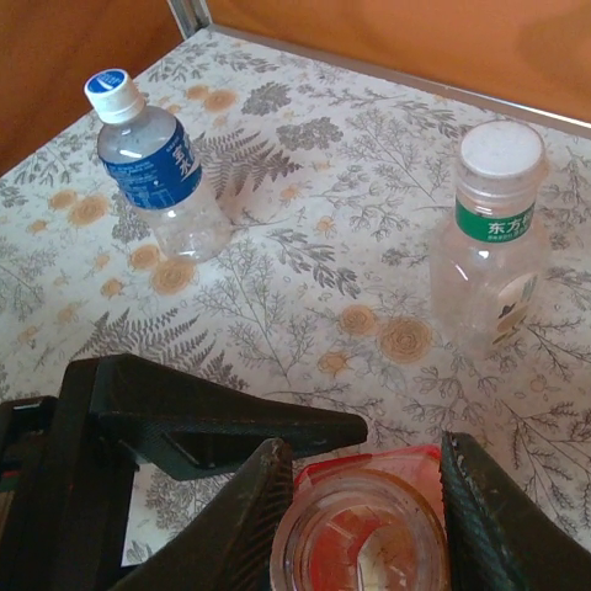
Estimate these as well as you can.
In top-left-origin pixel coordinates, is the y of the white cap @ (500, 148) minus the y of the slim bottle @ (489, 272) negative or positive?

negative

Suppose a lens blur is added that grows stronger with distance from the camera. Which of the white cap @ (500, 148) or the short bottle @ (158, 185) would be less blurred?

the white cap

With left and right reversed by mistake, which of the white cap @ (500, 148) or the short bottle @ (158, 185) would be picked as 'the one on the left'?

the white cap

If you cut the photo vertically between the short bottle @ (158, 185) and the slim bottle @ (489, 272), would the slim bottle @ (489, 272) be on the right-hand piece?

yes

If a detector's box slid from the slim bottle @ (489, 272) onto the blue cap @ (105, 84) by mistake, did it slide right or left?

left

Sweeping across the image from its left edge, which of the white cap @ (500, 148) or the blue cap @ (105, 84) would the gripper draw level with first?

the blue cap

